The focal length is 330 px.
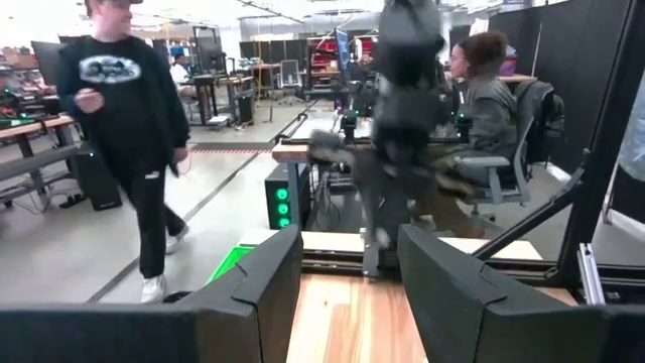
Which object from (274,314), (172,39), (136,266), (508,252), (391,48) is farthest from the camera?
(172,39)

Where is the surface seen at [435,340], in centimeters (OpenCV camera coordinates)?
(2.8, 3.9, 8.0)

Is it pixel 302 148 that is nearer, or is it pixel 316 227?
pixel 302 148

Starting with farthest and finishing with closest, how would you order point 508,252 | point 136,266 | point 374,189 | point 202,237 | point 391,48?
1. point 202,237
2. point 136,266
3. point 508,252
4. point 374,189
5. point 391,48

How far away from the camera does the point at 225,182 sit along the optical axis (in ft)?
12.171

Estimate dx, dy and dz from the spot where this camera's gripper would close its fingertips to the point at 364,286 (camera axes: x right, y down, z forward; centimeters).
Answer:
(7.6, 20.4, 59.9)

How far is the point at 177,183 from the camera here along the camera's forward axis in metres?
3.739

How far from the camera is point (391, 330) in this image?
1.947 feet

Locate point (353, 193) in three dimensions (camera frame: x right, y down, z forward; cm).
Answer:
(25.7, 8.0, 292.8)

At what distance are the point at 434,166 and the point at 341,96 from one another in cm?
279.9

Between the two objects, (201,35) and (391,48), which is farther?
(201,35)

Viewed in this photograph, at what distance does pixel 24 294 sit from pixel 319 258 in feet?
7.551

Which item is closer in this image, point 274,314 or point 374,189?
point 274,314

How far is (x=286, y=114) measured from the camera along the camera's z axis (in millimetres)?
6192

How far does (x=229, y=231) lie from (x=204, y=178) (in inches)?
54.72

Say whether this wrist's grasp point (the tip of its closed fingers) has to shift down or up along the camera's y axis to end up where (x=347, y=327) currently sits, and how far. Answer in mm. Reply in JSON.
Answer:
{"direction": "down", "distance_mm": 247}

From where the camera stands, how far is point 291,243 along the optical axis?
0.286ft

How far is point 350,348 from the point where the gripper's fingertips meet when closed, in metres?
0.526

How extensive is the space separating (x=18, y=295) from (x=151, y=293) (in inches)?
33.68

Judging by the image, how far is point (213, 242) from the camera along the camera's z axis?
254.5 cm

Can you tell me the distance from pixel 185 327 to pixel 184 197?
142.92 inches

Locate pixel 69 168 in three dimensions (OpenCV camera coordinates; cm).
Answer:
(-270.2, -16.1, 341.6)

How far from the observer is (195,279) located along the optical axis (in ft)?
6.917

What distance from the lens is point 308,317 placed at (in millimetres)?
634

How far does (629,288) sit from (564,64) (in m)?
3.386

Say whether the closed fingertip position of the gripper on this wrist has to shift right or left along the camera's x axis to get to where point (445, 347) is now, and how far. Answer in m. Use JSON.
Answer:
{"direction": "right", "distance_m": 0.018}

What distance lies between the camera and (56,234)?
2.739m
